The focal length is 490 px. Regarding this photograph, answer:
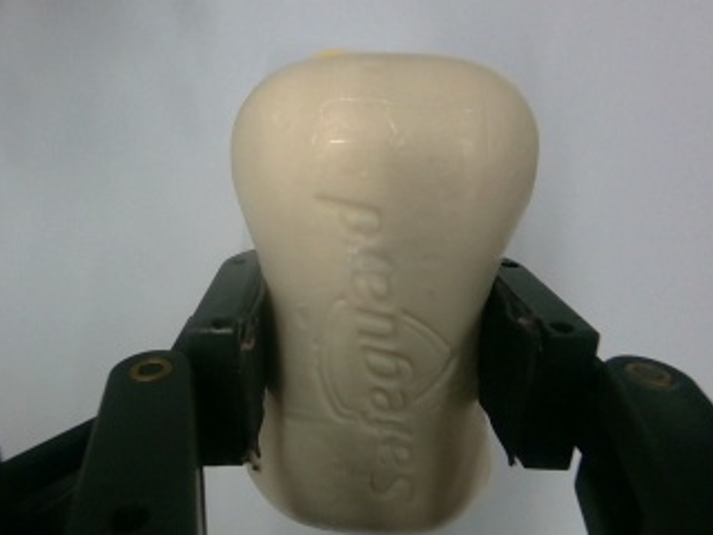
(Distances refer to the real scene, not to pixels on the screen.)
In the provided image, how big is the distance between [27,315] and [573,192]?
291mm

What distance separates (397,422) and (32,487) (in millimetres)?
53

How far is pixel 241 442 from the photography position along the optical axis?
74 mm

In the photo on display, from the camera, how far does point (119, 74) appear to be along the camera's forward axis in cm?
23.5

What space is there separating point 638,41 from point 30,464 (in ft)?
1.150

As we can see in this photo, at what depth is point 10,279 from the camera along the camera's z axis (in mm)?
218

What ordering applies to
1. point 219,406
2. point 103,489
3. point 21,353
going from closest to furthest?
1. point 103,489
2. point 219,406
3. point 21,353

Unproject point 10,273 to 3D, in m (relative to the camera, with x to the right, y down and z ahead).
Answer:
(-0.166, 0.003, 0.219)

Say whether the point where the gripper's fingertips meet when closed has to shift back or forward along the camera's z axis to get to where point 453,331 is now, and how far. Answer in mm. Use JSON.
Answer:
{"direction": "back", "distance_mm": 33}

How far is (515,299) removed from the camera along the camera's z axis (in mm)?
84

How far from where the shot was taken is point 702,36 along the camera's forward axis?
0.993 feet

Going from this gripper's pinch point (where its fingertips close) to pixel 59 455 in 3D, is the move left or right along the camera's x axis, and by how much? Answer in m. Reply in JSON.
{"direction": "left", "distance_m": 0.039}

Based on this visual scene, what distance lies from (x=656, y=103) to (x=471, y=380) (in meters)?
0.281

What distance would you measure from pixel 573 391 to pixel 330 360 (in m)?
0.037

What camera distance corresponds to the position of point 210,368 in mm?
70

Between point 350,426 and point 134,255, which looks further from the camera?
point 134,255

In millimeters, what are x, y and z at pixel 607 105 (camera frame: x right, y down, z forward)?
(143, -93, 287)

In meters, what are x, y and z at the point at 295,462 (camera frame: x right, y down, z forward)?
(-0.011, 0.035, 0.086)

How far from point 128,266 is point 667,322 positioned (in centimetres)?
29.2

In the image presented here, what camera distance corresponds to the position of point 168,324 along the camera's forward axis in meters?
0.231

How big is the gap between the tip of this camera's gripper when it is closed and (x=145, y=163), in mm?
171

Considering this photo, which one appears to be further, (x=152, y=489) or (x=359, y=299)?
(x=359, y=299)

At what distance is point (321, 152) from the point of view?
0.062 metres

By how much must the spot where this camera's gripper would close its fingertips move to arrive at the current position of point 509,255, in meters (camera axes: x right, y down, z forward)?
(0.082, -0.013, 0.156)

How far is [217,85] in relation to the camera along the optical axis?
244 millimetres

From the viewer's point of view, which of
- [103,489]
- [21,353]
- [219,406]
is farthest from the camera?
[21,353]

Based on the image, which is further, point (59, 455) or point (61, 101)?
point (61, 101)
